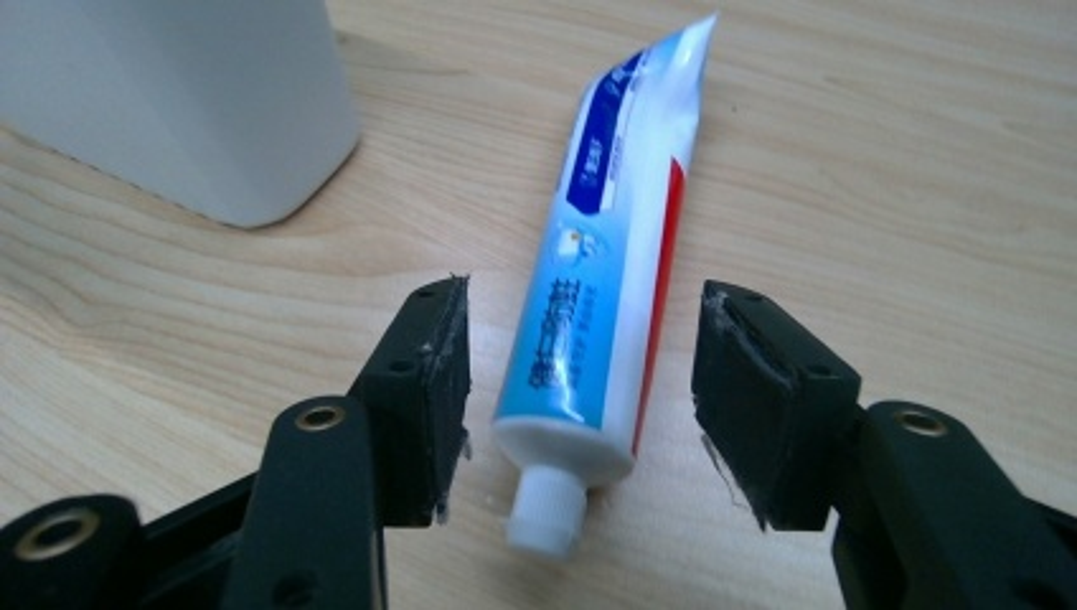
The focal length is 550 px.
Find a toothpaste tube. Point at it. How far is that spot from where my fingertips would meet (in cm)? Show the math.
Where the fingertips would meet: pixel (580, 347), depth ≈ 11.2 cm
Toothpaste tube: pixel (577, 377), depth ≈ 13.2 cm
Forward = object depth - fingertip depth = 13.2 - 11.2 = 2.0 cm
Right of the fingertips ≈ 0.1 cm
Down from the fingertips ≈ 0.9 cm
Straight-line distance = sqrt(forward^2 + right^2 + down^2) = sqrt(2.0^2 + 0.1^2 + 0.9^2) = 2.2 cm
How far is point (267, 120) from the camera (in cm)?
17.1
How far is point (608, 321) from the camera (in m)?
0.142
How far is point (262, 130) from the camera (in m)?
0.172
